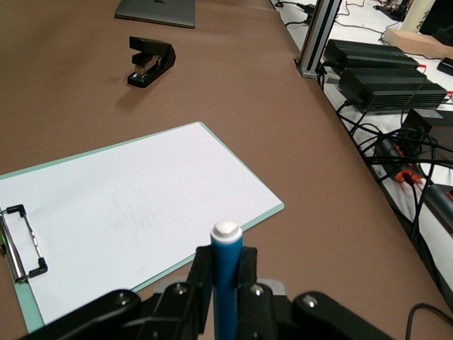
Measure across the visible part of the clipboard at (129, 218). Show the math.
Physical size ≈ 28.4 cm
Edges: (38, 246), (258, 179)
Size in the image = √((258 - 38)² + (246 - 179)²) = 230 px
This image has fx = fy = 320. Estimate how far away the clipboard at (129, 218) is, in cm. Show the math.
Depth = focal length × physical size / size in the image = 320 × 28.4 / 230 = 39.5 cm
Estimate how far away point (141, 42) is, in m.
0.566
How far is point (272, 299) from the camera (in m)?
0.114
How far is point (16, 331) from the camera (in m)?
0.274
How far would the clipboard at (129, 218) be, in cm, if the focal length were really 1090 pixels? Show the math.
Depth = focal length × physical size / size in the image = 1090 × 28.4 / 230 = 134.6 cm
